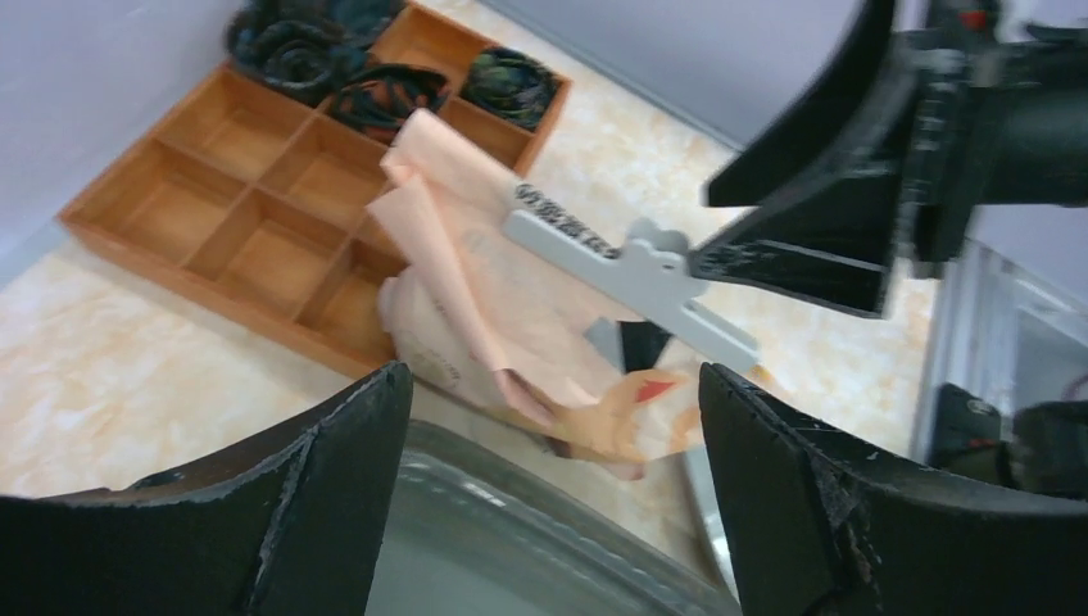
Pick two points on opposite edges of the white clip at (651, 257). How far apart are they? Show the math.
True size ≈ 4.2 cm
Edges: (623, 304), (669, 229)
Size in pixels = √((669 - 623)² + (304 - 229)²) = 88 px
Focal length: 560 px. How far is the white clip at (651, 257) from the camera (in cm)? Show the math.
Distance from the camera = focal length × true size / size in pixels = 560 × 4.2 / 88 = 26.7 cm
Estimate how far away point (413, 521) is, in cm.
39.0
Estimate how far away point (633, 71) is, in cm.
64.9
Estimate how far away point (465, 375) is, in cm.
34.3
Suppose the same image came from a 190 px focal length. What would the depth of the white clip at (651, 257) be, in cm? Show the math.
Distance from the camera = focal length × true size / size in pixels = 190 × 4.2 / 88 = 9.1 cm
